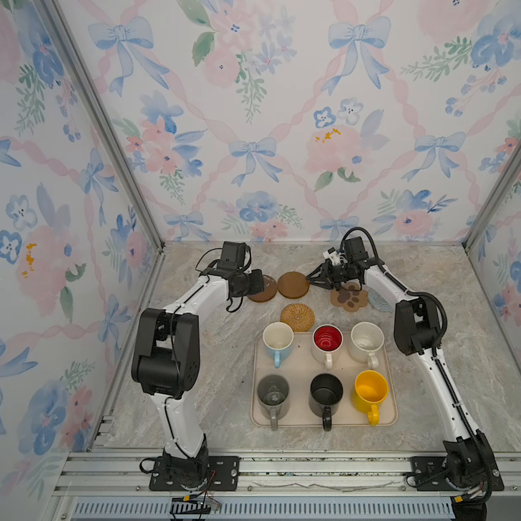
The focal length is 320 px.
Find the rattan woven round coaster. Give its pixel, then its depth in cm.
(300, 317), 102.2 cm
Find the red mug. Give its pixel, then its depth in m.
(327, 339), 0.946 m
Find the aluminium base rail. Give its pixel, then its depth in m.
(275, 485), 0.742 m
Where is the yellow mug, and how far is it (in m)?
(371, 387), 0.859 m
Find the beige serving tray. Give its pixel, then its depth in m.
(300, 365), 0.930 m
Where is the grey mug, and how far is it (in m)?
(273, 393), 0.842 m
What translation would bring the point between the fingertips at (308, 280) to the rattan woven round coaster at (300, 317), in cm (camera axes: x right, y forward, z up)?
-2.8, -8.7, -11.5
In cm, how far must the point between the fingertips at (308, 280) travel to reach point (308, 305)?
9.4
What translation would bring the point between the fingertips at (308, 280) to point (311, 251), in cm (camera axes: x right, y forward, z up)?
1.7, 10.1, 10.9
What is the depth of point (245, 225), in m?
1.203
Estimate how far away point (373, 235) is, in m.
1.247
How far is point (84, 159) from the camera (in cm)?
85.8
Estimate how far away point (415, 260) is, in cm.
117.9
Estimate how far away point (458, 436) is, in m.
0.674
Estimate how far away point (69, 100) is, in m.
0.787
